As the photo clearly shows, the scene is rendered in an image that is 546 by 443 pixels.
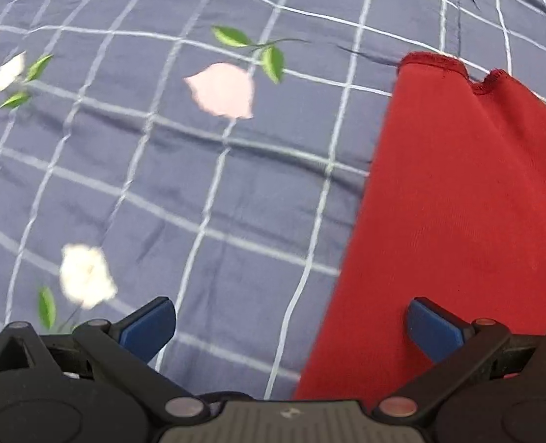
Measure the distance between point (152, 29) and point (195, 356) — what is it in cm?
26.0

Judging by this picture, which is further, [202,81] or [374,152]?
[202,81]

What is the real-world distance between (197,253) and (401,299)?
0.420 ft

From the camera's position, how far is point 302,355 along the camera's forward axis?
211 mm

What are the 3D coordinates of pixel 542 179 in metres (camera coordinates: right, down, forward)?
(0.193, -0.029, 0.209)

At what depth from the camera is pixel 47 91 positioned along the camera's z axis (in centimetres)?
26.1

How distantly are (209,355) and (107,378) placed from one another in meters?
0.148

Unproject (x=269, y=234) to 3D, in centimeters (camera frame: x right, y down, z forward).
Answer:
(-0.2, 0.8, 22.9)

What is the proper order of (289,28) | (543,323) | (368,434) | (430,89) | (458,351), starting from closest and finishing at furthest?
(368,434) → (458,351) → (543,323) → (430,89) → (289,28)

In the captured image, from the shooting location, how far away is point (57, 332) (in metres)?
0.220

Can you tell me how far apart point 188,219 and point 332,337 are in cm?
11.7

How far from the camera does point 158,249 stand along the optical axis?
0.232m

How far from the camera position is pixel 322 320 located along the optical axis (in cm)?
21.4

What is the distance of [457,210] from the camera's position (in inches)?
8.26

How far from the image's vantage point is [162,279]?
0.745 feet

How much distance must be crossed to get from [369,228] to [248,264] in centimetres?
7.7

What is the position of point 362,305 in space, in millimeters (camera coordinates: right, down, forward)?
(51, 48, 200)

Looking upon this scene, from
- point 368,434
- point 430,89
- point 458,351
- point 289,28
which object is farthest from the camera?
point 289,28

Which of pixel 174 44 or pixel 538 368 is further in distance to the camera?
pixel 174 44

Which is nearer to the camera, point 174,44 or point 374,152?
point 374,152

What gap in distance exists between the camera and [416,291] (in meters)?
0.198

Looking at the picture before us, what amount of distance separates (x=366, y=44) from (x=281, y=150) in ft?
0.380

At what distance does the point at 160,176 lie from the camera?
0.797 ft
